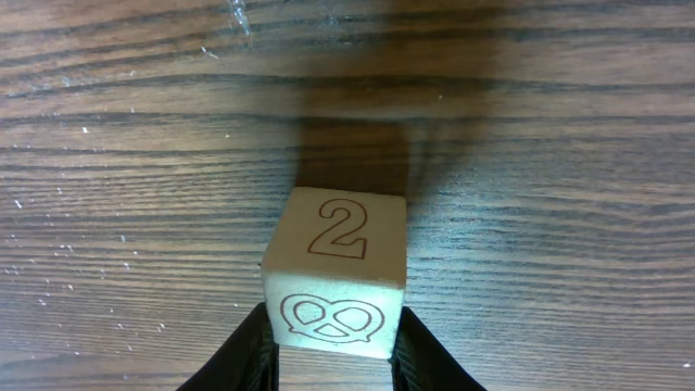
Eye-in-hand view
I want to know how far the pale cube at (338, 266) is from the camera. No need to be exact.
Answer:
0.07 metres
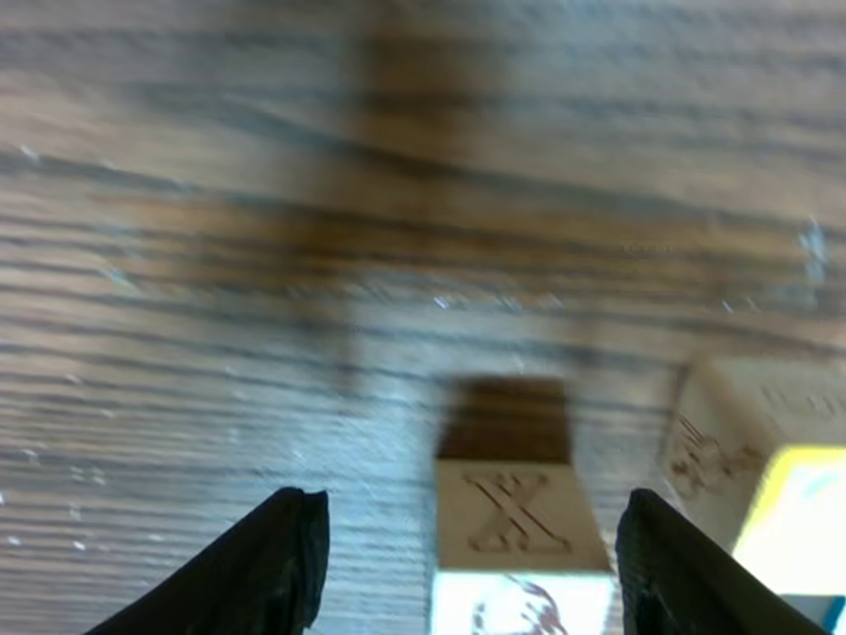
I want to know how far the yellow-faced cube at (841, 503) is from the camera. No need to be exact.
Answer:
0.09 metres
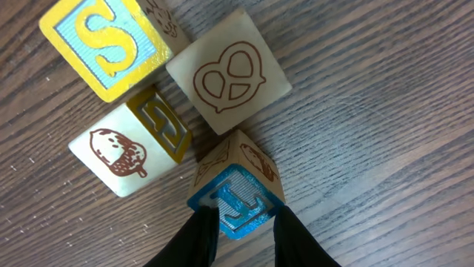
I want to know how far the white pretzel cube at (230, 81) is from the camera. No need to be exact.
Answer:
0.08 metres
